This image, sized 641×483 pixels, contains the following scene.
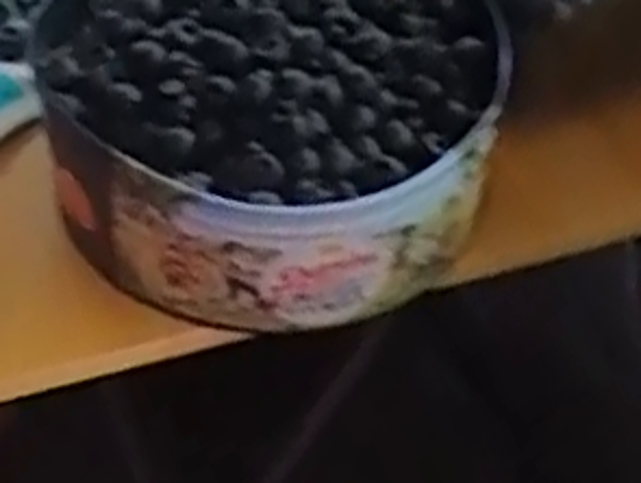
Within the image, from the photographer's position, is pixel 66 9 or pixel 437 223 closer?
pixel 437 223

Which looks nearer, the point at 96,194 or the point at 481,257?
the point at 96,194

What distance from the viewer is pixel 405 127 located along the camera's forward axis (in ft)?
1.681

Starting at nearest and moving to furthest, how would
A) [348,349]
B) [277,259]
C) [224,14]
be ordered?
[277,259] → [224,14] → [348,349]

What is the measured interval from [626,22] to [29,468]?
52.7cm

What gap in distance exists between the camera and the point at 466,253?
1.790ft

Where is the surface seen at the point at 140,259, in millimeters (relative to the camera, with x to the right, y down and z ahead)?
(-71, 7, 499)

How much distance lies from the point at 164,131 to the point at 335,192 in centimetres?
6.9

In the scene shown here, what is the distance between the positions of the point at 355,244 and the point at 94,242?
0.369 feet

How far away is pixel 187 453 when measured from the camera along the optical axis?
898 mm

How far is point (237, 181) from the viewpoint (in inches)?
18.68

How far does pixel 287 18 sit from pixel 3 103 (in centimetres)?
14.5

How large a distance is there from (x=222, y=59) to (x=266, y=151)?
49 millimetres

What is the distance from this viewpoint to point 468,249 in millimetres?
547

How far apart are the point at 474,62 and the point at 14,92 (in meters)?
0.210

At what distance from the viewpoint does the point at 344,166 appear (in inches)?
19.41

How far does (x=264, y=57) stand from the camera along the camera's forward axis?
50.9 cm

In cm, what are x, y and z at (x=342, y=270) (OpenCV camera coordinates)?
(0.8, 1.1, 48.7)

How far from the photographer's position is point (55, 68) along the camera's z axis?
1.724 feet

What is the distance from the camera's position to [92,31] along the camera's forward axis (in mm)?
533

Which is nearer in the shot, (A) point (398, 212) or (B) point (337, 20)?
(A) point (398, 212)

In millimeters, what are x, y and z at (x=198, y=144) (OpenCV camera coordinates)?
(-47, -37, 497)

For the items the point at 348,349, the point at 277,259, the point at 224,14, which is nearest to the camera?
the point at 277,259
